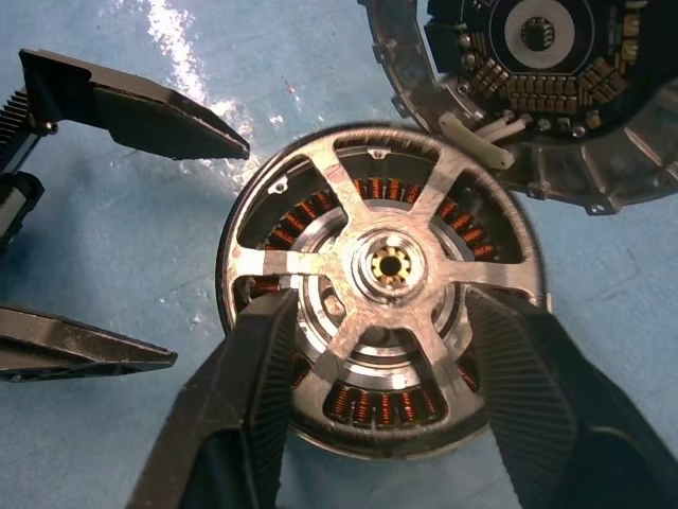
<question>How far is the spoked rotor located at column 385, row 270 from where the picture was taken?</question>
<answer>Estimated at 4.7 inches.</answer>
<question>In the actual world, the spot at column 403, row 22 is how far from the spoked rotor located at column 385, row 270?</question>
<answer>Looks like 2.7 inches.</answer>
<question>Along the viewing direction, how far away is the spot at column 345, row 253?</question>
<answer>I'd say 4.8 inches.</answer>
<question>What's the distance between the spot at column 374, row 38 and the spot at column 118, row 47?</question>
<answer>Around 6.0 inches, point to point.</answer>
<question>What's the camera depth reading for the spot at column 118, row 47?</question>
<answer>Close to 8.2 inches.</answer>
